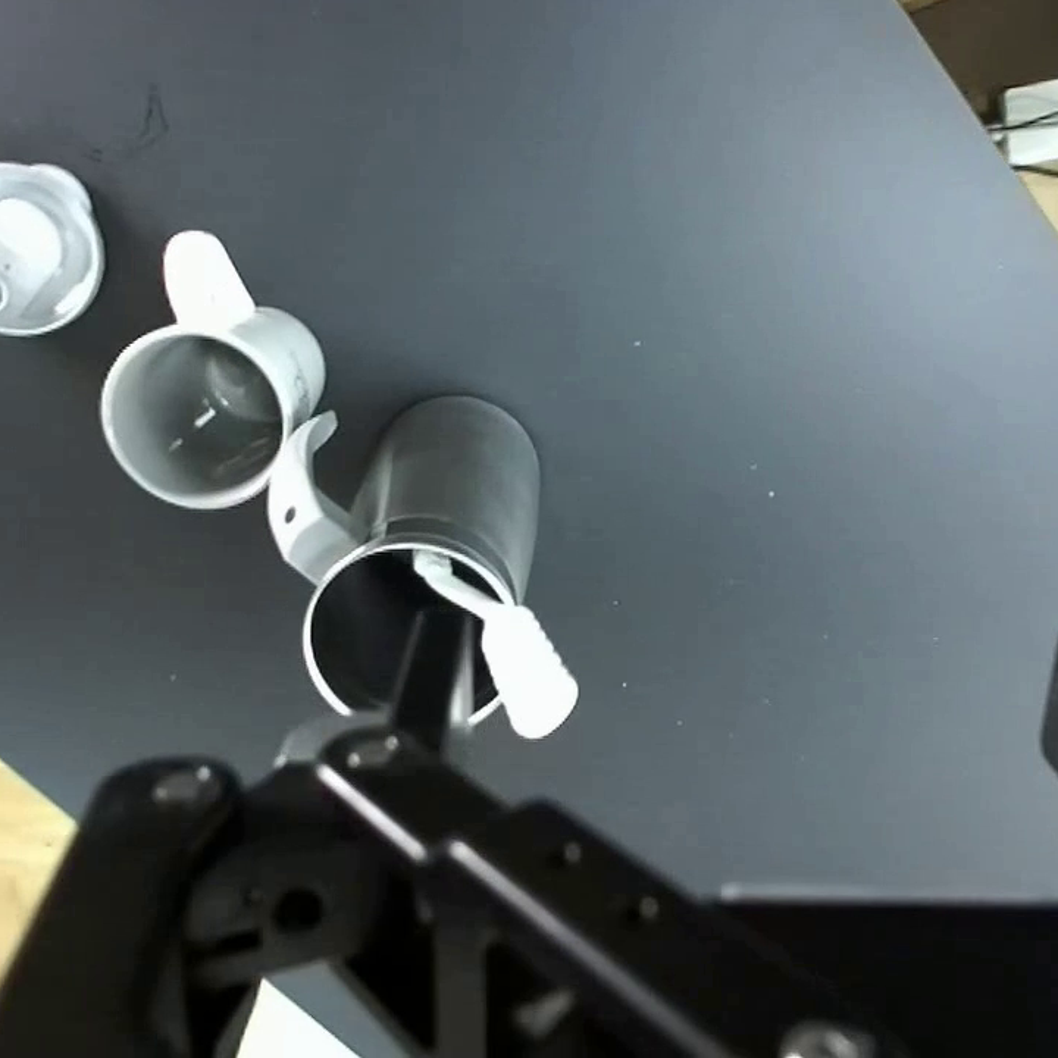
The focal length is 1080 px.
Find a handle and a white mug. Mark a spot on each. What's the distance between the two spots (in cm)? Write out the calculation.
Handle: at (207, 291), depth ~ 49.3 cm
White mug: at (213, 384), depth ~ 59.8 cm
Difference in the image plane ~ 4.2 cm
Depth difference = 59.8 - 49.3 = 10.5 cm
Total distance = sqrt(difference in the image plane**2 + depth difference**2) = sqrt(4.2**2 + 10.5**2) = 11.3 cm
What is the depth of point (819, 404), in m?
0.62
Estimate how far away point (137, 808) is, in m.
0.10
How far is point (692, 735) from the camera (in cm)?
69.6
